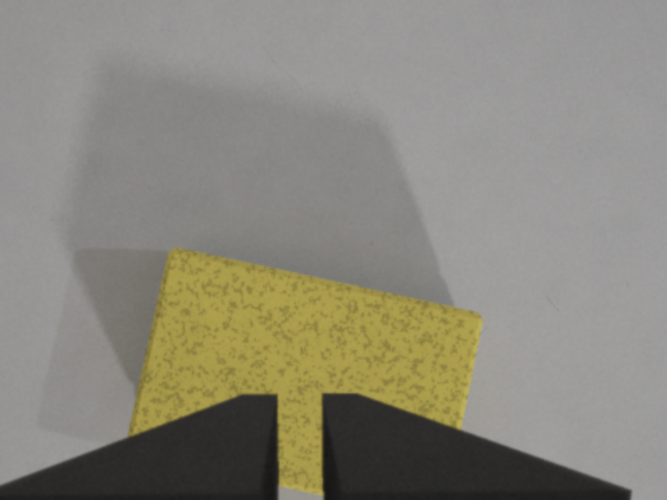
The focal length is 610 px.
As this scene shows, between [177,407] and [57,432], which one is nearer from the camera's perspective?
[177,407]

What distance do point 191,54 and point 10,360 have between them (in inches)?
5.06

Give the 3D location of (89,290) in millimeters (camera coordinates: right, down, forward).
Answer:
(-88, 15, 214)

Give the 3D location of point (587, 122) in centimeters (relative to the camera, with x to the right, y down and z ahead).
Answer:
(9.2, -4.6, 22.8)

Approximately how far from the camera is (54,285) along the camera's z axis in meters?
0.214

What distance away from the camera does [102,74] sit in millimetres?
218

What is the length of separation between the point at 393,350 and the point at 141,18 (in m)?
0.149

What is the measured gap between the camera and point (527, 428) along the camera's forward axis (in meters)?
0.222

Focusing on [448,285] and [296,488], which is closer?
[296,488]

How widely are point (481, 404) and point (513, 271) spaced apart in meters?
0.049

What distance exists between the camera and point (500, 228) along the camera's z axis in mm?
225

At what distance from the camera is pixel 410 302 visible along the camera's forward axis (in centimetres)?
19.1

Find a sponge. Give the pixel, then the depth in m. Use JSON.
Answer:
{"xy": [298, 352], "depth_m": 0.187}

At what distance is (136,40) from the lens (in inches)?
8.62

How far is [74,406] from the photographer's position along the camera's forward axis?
21.2cm

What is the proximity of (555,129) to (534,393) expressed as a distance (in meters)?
0.096

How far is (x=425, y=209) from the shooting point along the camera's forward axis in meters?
0.223
